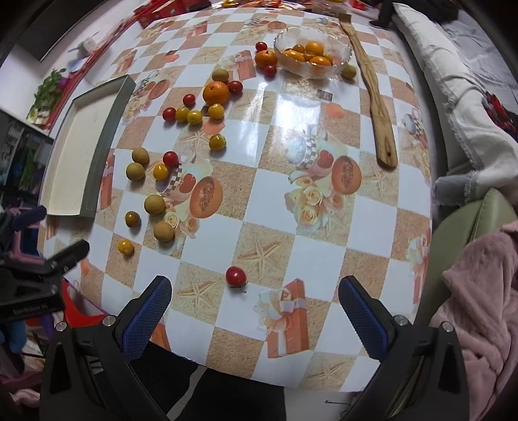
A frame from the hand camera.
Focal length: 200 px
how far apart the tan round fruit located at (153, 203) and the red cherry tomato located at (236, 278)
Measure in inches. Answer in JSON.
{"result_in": 5.3}
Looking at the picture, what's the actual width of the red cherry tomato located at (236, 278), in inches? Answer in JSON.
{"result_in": 0.9}
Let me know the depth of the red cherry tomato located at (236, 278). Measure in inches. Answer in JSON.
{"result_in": 8.1}
